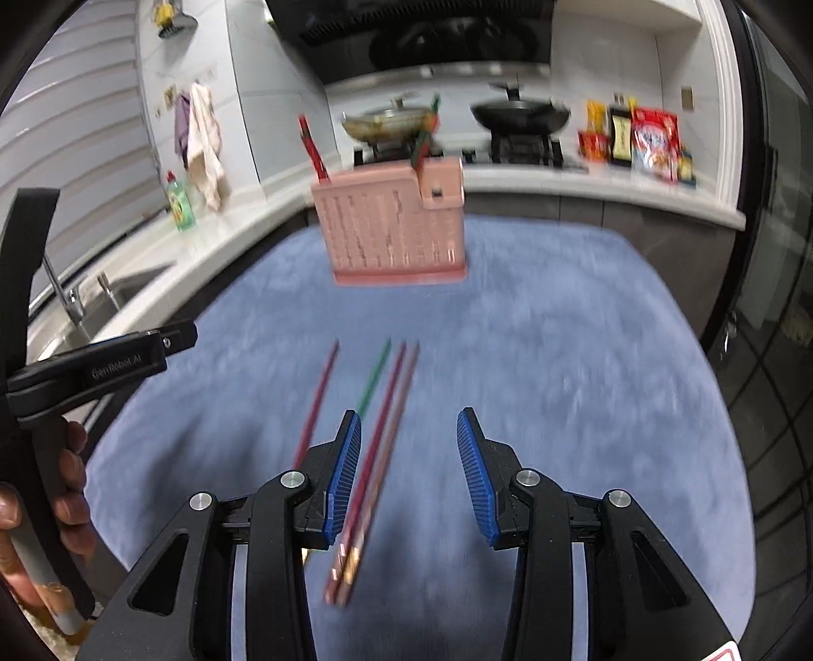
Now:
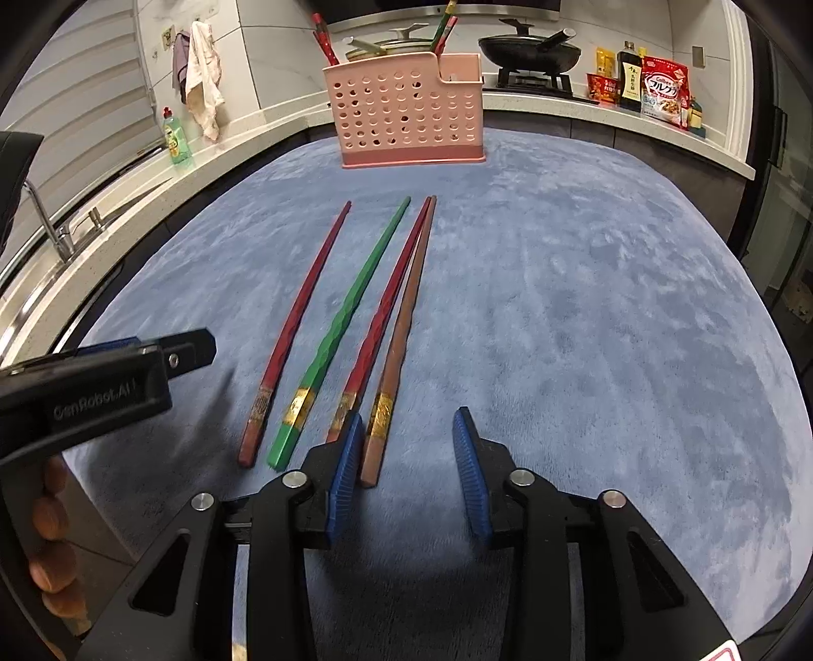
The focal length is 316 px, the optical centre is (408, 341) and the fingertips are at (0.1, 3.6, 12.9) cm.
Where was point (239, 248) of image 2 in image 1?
[243, 380]
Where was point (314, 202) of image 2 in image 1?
[306, 332]
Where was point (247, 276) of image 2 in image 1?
[254, 420]
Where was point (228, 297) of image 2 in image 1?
[240, 440]
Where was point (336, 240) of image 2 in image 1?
[325, 393]
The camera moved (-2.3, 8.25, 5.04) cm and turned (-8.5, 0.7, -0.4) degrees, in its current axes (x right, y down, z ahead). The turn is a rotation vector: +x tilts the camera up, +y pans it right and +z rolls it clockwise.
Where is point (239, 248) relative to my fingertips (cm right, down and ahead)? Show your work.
Match in image 1: (243, 380)
Lens distortion: too large to triangulate
Depth by eye ≈ 25.1 cm
Right of the camera ≈ -15.6 cm
Down from the camera ≈ -8.6 cm
Offset = (right, down, depth) - fingertips = (-15.6, -8.6, 25.1) - (0.1, 3.6, 12.9) = (-15.7, -12.2, 12.2) cm
Would the fingertips close on that exact spot? no
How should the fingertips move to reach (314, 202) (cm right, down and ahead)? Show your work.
Match in image 1: (306, 332)
Lens distortion: too large to triangulate
Depth by eye ≈ 29.2 cm
Right of the camera ≈ -9.7 cm
Down from the camera ≈ -14.4 cm
Offset = (right, down, depth) - fingertips = (-9.7, -14.4, 29.2) - (0.1, 3.6, 12.9) = (-9.8, -18.0, 16.3) cm
Would the fingertips close on that exact spot? no
